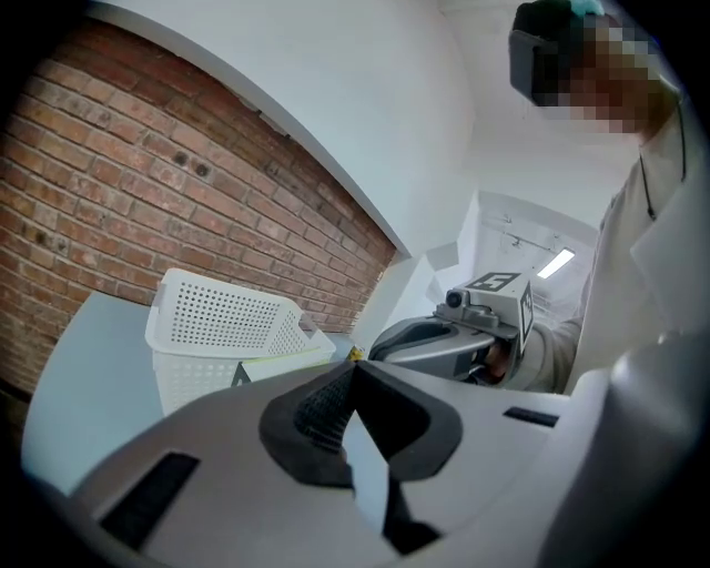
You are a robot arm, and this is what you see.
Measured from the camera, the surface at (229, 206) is 41 cm away.
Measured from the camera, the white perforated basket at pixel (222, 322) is 38 cm away.
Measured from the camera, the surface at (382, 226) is 82 cm away.
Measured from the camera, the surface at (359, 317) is 116 cm away.
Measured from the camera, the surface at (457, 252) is 104 cm away.
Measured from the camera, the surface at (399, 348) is 12 cm away.
